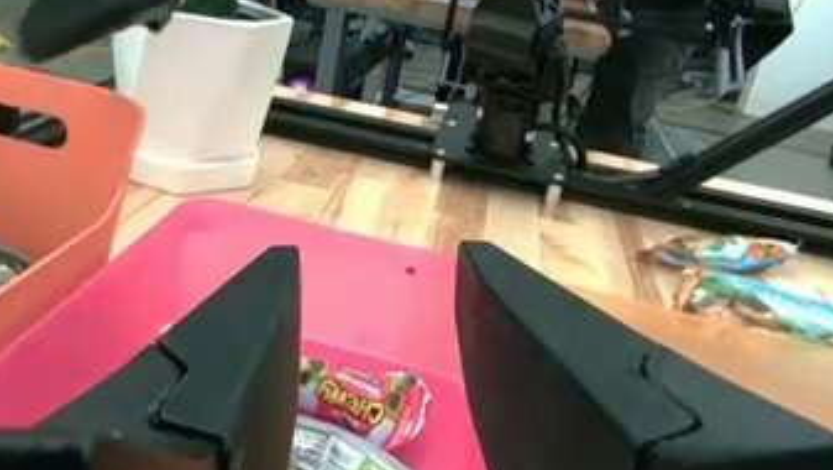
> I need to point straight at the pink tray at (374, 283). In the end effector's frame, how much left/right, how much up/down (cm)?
2.4 to the right, 17.6 down
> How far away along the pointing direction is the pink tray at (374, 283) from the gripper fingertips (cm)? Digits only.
30.7
